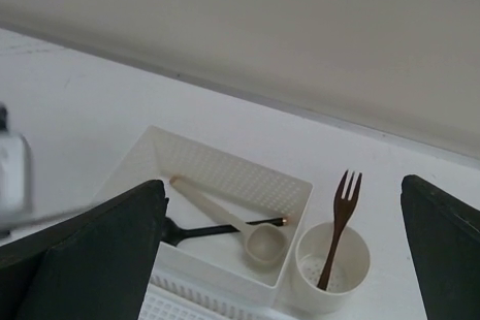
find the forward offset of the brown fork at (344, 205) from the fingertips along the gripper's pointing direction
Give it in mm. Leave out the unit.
130
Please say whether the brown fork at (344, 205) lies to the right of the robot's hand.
yes
